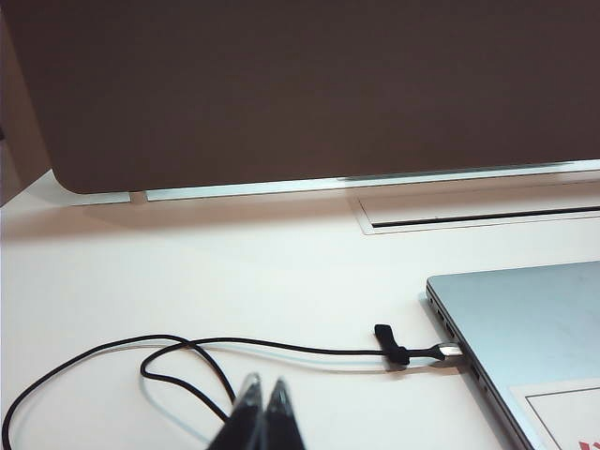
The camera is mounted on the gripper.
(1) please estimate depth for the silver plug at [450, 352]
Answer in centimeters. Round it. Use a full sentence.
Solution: The silver plug at [450, 352] appears at a camera distance of 31 cm.
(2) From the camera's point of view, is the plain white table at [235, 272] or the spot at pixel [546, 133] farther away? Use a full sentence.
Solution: Between the spot at pixel [546, 133] and the plain white table at [235, 272], the object deeper in the scene is the spot at pixel [546, 133].
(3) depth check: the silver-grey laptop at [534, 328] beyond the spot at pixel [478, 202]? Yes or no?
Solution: No.
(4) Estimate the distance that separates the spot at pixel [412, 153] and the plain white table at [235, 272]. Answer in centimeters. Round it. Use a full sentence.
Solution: From the spot at pixel [412, 153] to the plain white table at [235, 272] it is 33 cm.
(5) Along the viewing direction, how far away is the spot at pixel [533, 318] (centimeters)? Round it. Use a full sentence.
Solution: In this image, the depth of the spot at pixel [533, 318] is roughly 33 cm.
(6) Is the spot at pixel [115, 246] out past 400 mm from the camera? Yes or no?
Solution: Yes.
